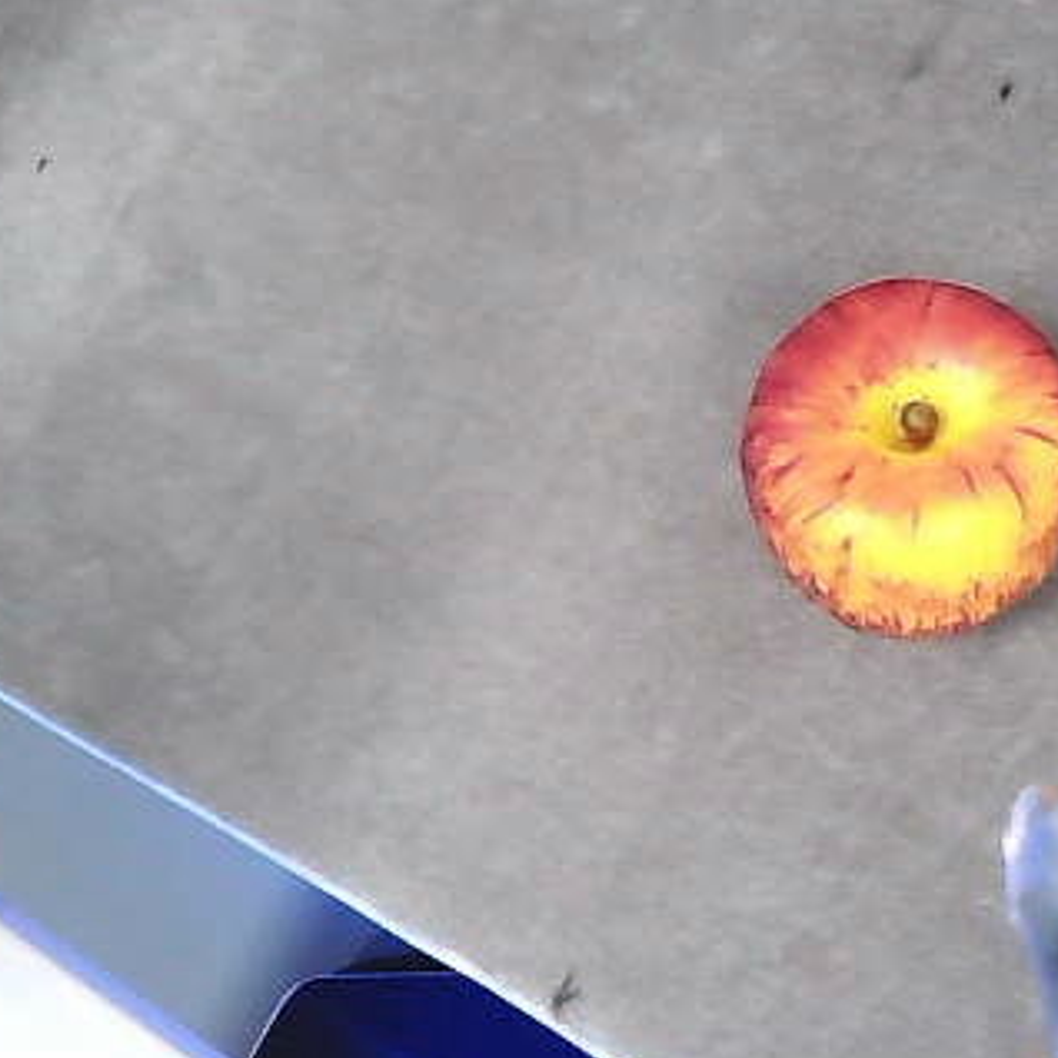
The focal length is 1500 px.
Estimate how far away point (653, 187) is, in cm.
40.8
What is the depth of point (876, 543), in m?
0.292
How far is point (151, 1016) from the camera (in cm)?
38.6
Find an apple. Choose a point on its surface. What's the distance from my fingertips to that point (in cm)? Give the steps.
Where the fingertips would meet: at (508, 829), depth ≈ 13.4 cm
Apple: at (916, 437), depth ≈ 29.9 cm
Ahead = object depth - fingertip depth = 29.9 - 13.4 = 16.5 cm
Right of the fingertips ≈ 8.1 cm
Down from the fingertips ≈ -4.6 cm
Distance = √(ahead² + right² + down²) = √(16.5² + 8.1² + (-4.6)²) = 18.9 cm
